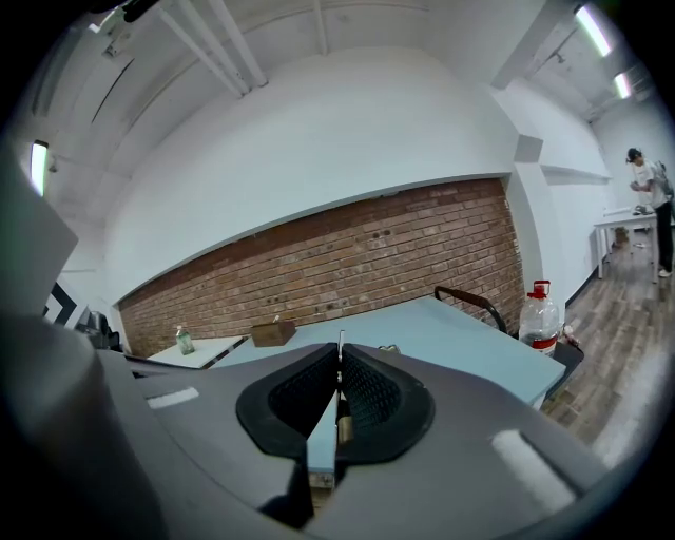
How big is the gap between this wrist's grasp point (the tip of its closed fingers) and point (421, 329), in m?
0.592

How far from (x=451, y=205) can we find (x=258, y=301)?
1436 millimetres

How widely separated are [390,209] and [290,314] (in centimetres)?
91.7

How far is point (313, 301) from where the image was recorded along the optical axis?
0.970 meters

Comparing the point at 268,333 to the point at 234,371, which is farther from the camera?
the point at 268,333

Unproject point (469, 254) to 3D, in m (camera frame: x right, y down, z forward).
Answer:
(0.853, -0.088, 0.872)

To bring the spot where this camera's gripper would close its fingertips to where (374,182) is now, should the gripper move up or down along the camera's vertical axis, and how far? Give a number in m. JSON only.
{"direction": "up", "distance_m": 0.508}

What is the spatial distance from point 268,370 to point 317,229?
93.8 centimetres

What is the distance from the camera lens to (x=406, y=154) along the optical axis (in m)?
0.752

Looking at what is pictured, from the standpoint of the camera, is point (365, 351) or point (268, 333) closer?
point (365, 351)

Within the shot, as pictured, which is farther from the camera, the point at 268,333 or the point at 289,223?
the point at 289,223

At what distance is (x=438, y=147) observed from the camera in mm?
727

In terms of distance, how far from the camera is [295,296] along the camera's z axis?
980mm

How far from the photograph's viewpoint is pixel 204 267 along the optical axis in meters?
1.039

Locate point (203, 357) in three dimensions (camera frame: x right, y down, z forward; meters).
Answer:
(-0.838, 0.546, 0.716)

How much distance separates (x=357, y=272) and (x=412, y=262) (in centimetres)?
34.6

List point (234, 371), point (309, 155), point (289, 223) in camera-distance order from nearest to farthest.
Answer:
1. point (234, 371)
2. point (309, 155)
3. point (289, 223)

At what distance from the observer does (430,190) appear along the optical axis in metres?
0.878

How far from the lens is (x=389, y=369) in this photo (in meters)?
0.069

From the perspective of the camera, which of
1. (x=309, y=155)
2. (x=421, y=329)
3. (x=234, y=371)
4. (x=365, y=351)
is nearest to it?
(x=234, y=371)

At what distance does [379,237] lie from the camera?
0.923m

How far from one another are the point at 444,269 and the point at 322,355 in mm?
1045

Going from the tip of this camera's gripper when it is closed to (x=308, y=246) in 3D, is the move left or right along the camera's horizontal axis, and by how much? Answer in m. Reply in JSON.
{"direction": "left", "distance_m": 0.186}

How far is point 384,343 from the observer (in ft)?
1.805

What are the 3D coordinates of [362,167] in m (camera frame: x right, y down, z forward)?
(0.122, -0.552, 0.780)

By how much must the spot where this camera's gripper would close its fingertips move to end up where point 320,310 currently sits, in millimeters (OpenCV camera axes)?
(-117, 213, 862)

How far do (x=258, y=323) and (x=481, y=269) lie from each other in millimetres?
1576
